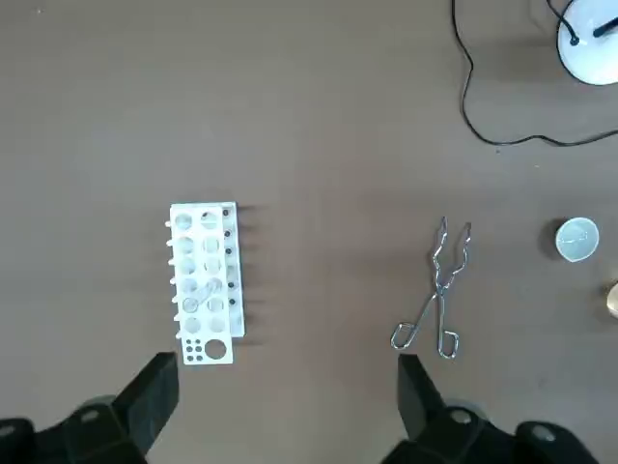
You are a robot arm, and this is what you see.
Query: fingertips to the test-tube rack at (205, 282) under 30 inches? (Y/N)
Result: Y
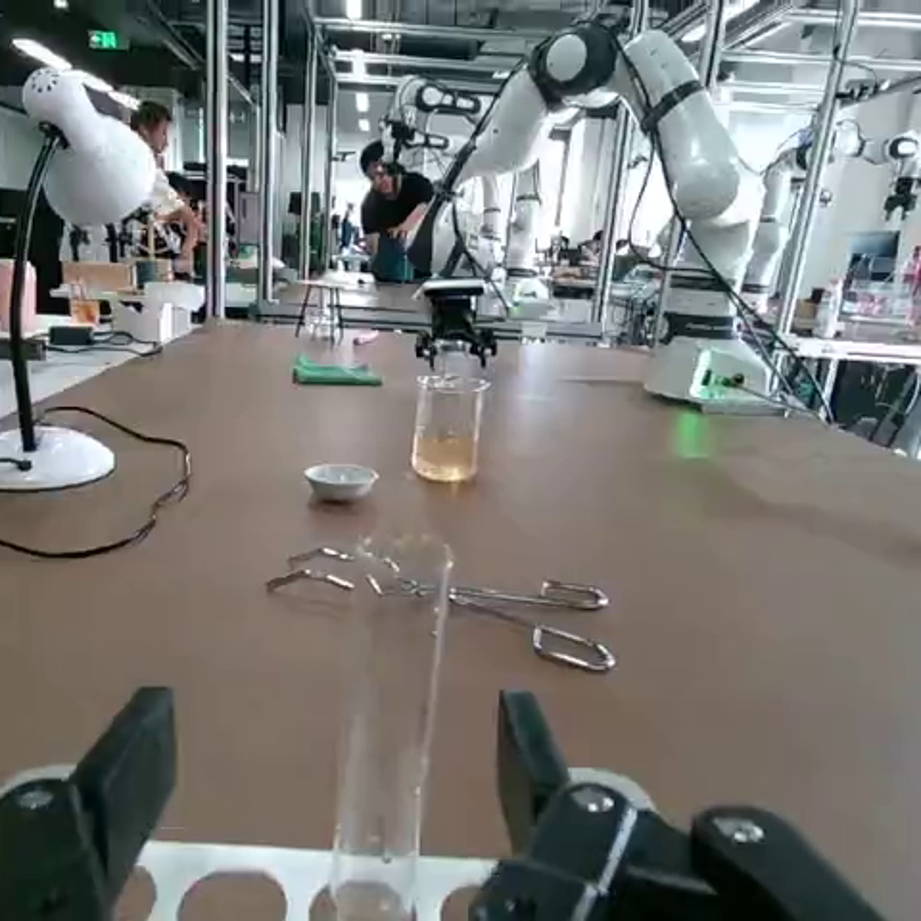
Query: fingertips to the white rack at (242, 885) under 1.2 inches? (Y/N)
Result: N
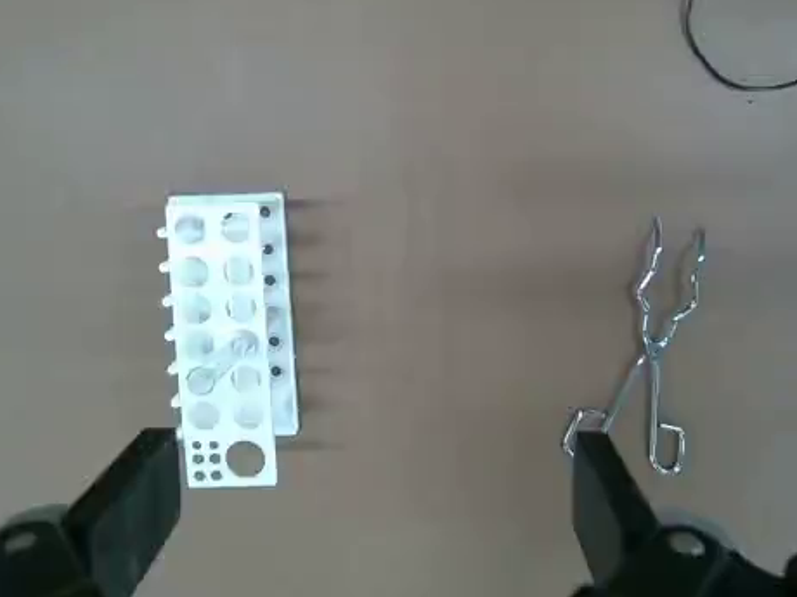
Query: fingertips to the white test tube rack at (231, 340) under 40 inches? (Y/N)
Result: Y
